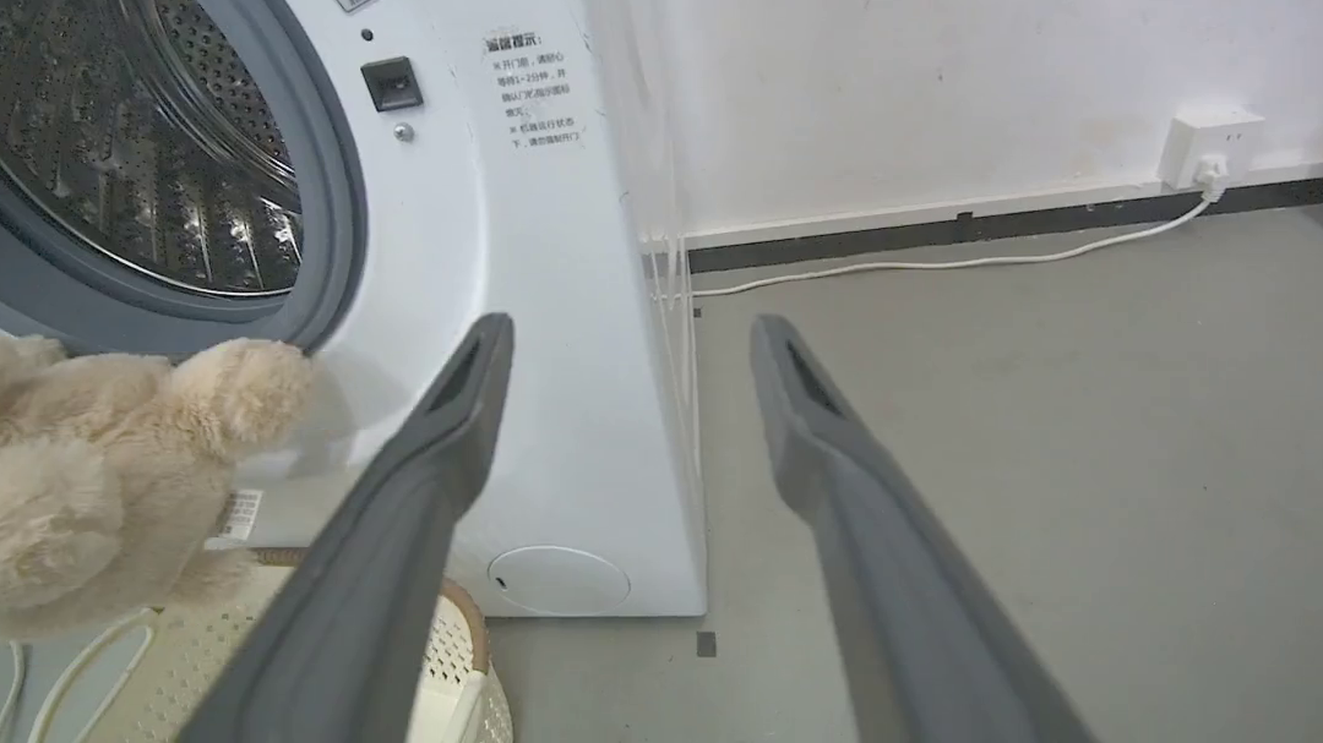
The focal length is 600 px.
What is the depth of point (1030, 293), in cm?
75.9
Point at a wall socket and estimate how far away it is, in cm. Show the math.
Pixel: (1212, 138)
Edge pixels: (1164, 151), (1258, 147)
Size in pixels = √((1258 − 1164)² + (151 − 147)²) = 94 px
Physical size ≈ 10.8 cm
Distance from the camera = focal length × physical size ÷ size in pixels = 600 × 10.8 ÷ 94 = 68.9 cm
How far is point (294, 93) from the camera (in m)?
0.273
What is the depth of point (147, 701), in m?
0.440
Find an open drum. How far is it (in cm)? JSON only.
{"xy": [105, 93], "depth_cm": 47.2}
